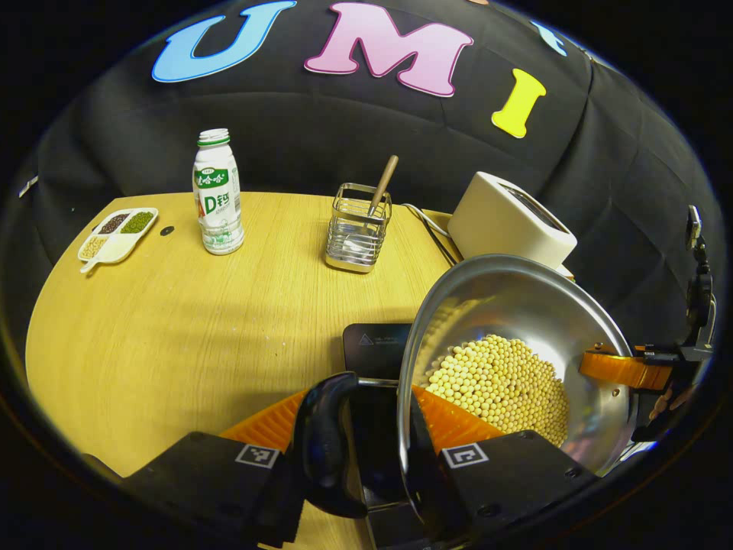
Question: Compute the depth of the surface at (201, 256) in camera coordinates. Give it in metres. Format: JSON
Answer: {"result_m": 0.304}

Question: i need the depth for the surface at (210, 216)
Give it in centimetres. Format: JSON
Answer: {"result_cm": 26.3}

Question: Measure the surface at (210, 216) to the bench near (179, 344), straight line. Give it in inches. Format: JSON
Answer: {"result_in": 7.3}

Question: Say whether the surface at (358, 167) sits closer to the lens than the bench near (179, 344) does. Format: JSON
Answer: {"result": false}

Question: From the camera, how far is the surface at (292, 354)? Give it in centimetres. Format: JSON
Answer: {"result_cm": 23.3}

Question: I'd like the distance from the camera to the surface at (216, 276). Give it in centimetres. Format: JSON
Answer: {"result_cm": 28.5}

